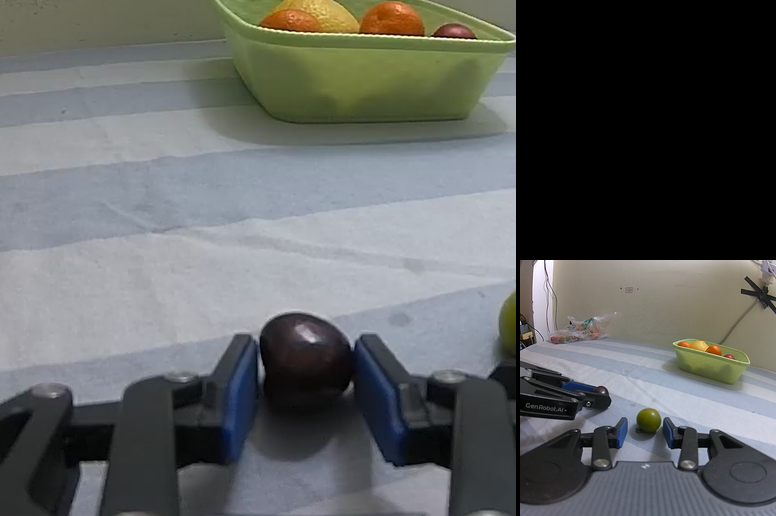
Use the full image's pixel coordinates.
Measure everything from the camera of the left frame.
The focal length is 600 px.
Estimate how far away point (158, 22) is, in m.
0.484
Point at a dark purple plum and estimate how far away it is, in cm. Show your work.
Pixel: (306, 361)
Edges: (301, 312), (312, 409)
Size in the image = √((312 − 301)² + (409 − 312)²) = 98 px
True size ≈ 2.6 cm
Depth = focal length × true size / size in the image = 600 × 2.6 / 98 = 15.9 cm
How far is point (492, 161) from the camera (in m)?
0.309
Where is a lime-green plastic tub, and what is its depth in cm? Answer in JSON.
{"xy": [362, 78], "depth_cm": 31.2}
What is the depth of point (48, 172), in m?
0.254
